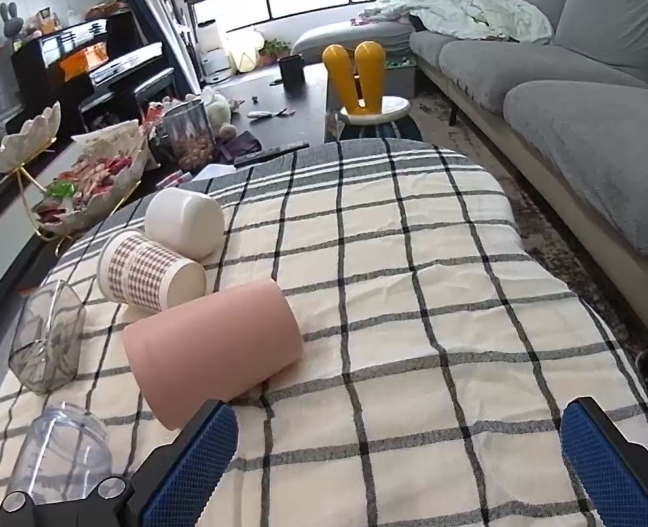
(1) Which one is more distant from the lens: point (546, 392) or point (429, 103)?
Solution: Point (429, 103).
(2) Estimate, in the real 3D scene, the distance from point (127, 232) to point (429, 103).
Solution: Approximately 6.7 ft.
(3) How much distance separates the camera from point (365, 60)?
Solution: Approximately 3.9 ft.
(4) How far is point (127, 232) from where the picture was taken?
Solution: Approximately 1.1 ft.
